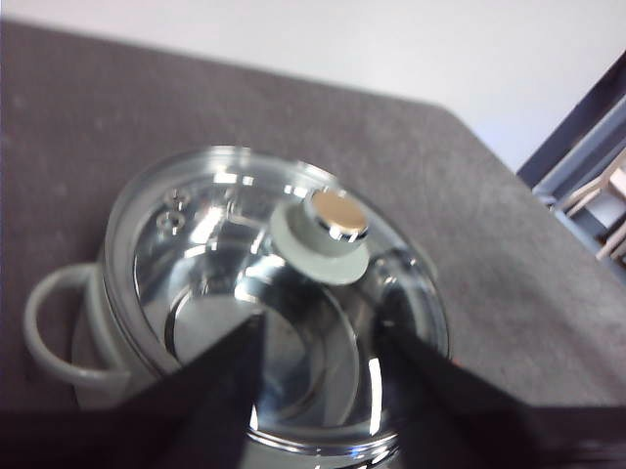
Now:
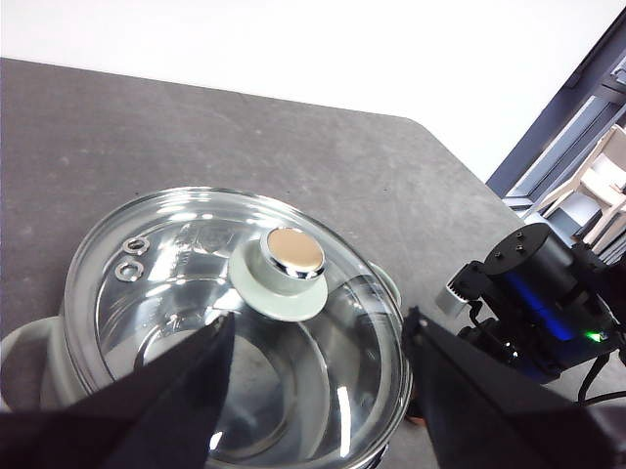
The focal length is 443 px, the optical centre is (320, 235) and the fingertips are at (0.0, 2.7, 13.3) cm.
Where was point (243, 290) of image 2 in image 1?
[284, 250]
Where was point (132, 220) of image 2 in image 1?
[172, 176]
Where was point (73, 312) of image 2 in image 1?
[114, 259]
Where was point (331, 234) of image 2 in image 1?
[368, 205]
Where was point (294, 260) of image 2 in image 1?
[339, 221]
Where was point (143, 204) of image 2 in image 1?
[183, 161]
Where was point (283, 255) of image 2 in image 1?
[328, 215]
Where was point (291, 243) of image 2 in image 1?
[336, 205]
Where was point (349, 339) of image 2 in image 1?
[379, 315]
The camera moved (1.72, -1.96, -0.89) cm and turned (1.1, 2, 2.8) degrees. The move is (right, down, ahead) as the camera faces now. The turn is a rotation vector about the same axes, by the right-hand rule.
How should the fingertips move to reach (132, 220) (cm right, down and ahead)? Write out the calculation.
Match in image 1: (172, 176)
Lens distortion: small
Corrected for the turn = (172, 176) rotated by (-1.1, -2, -2.8) degrees = (152, 192)
Shift in y = 192 - 220 = -28 px
Pixels from centre = 192 - 235 = -43 px
Depth = (focal length × move down - pixels from centre × move ahead) / shift = (443 × (-1.96) - (-43) × (-0.89)) / (-28) = (-868.28 - 38.27) / (-28) = -906.55 / (-28) = 32.4 cm
Right of the camera = (x - centre x) × depth / focal length = (132 - 320) × 32.4 / 443 = -13.7 cm
Down from the camera = (y - centre y) × depth / focal length = (220 - 235) × 32.4 / 443 = -1.1 cm
Offset = (right, down, depth) - fingertips = (-13.7, -1.1, 32.4) - (0.0, 2.7, 13.3) = (-13.7, -3.8, 19.1) cm
Between the fingers? no
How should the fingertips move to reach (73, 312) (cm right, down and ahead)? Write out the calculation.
Match in image 1: (114, 259)
Lens distortion: small
Corrected for the turn = (114, 259) rotated by (-1.1, -2, -2.8) degrees = (96, 279)
Shift in y = 279 - 312 = -33 px
Pixels from centre = 279 - 235 = 44 px
Depth = (focal length × move down - pixels from centre × move ahead) / shift = (443 × (-1.96) - 44 × (-0.89)) / (-33) = (-868.28 - (-39.16)) / (-33) = -829.12 / (-33) = 25.1 cm
Right of the camera ≈ -13.8 cm
Down from the camera ≈ 4.3 cm
Offset = (right, down, depth) - fingertips = (-13.8, 4.3, 25.1) - (0.0, 2.7, 13.3) = (-13.8, 1.6, 11.8) cm
Between the fingers? no
